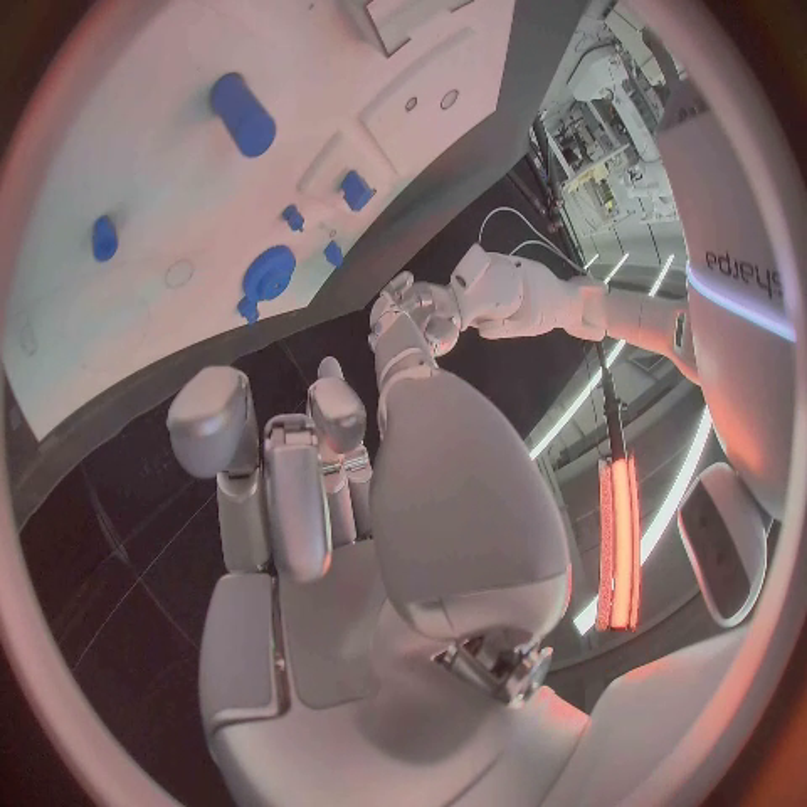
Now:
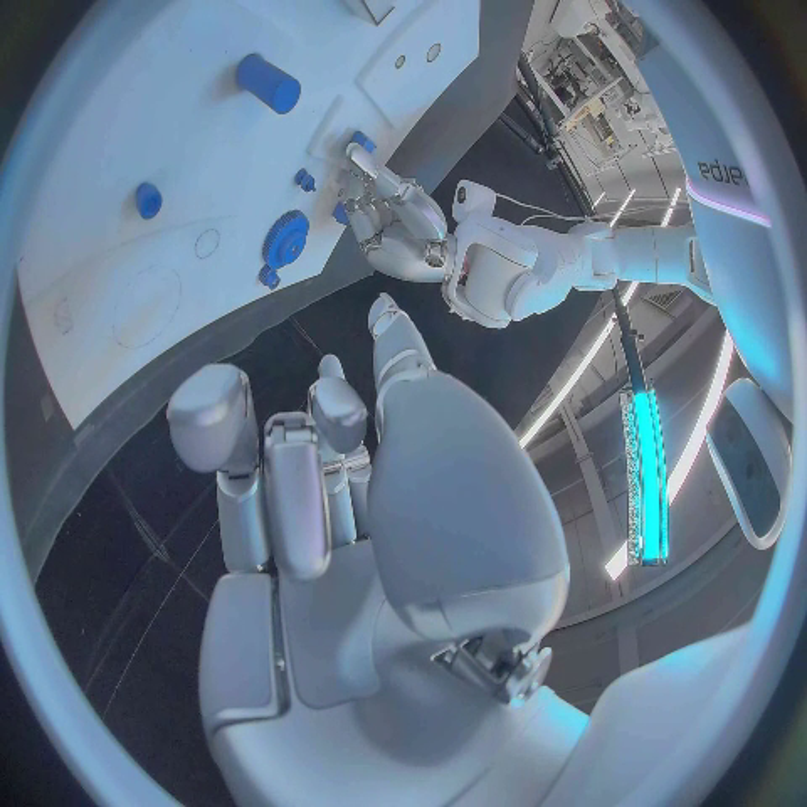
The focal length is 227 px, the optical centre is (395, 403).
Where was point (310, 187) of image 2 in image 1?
[298, 224]
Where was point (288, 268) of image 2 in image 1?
[270, 301]
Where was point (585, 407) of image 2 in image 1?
[563, 459]
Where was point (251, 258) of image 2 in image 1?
[229, 289]
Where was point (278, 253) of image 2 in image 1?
[259, 286]
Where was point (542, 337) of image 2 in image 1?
[525, 391]
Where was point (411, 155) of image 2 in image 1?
[412, 202]
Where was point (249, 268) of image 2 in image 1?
[227, 298]
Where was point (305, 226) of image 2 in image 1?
[291, 262]
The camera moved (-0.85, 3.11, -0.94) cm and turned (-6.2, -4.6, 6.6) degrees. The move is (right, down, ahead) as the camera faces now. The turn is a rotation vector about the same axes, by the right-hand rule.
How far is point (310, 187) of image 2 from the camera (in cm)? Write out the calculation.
In image 1: (298, 224)
Lens distortion: too large to triangulate
Estimated depth ≈ 16.6 cm
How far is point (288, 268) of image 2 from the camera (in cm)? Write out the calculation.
In image 1: (270, 301)
Lens distortion: too large to triangulate
Estimated depth ≈ 27.4 cm
